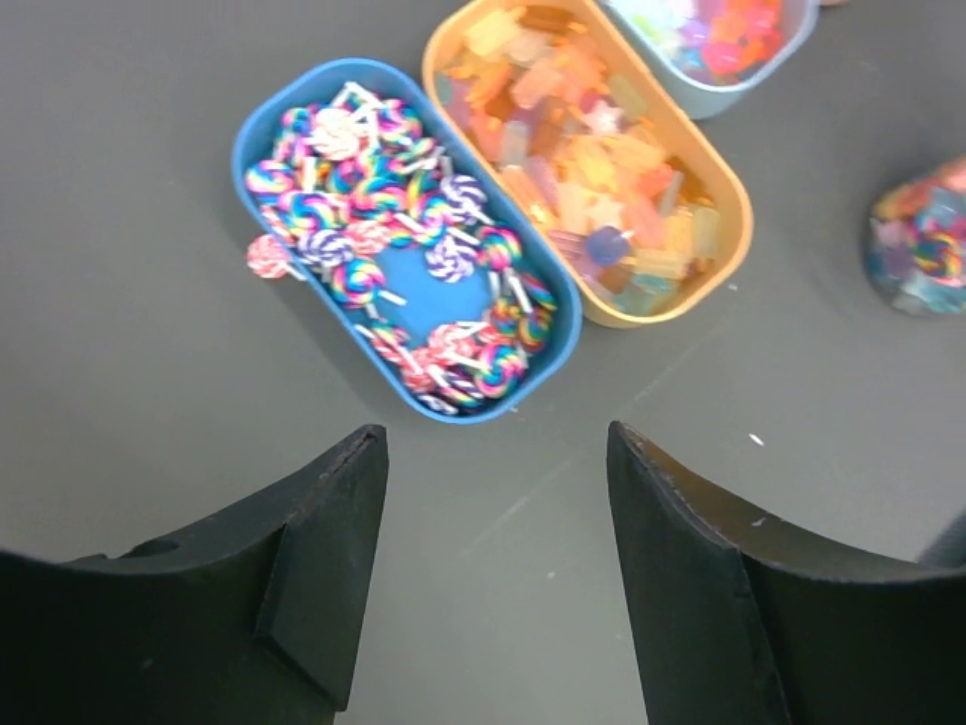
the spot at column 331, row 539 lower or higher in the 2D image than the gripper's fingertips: lower
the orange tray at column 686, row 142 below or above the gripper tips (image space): above
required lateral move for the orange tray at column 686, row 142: right
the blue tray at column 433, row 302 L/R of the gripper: left
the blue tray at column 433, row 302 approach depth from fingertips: 0.151 metres
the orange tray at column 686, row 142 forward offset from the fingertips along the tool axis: 0.211 metres
